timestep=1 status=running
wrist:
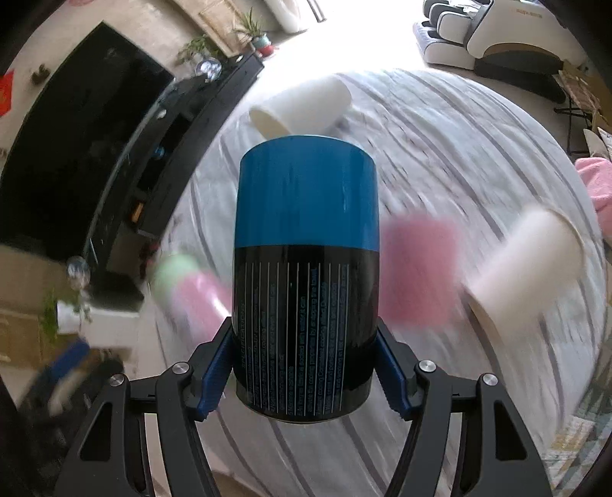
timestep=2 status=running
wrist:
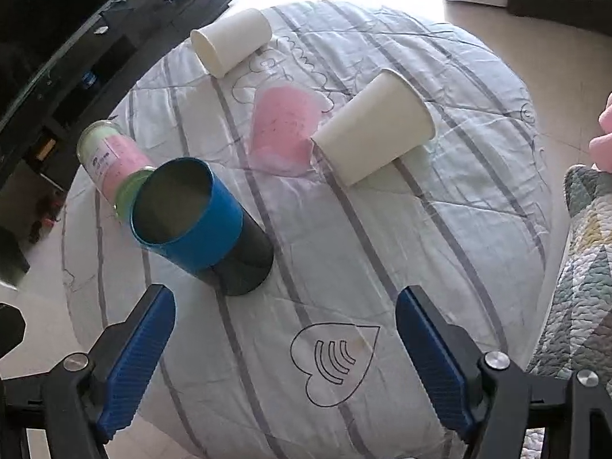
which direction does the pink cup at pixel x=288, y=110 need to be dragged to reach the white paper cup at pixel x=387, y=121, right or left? right
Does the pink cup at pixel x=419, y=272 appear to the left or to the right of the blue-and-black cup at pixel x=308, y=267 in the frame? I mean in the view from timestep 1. right
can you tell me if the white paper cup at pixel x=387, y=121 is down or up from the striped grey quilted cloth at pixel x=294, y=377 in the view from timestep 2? up
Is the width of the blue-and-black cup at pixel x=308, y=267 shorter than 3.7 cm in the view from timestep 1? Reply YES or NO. NO
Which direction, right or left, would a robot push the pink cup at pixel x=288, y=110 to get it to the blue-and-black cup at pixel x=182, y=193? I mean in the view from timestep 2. left
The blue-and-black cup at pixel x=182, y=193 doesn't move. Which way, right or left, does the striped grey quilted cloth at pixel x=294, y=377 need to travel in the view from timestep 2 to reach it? left
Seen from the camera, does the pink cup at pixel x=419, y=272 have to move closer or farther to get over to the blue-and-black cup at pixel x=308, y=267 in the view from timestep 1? closer
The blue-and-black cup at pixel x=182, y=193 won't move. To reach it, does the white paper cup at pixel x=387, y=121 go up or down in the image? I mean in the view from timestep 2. down
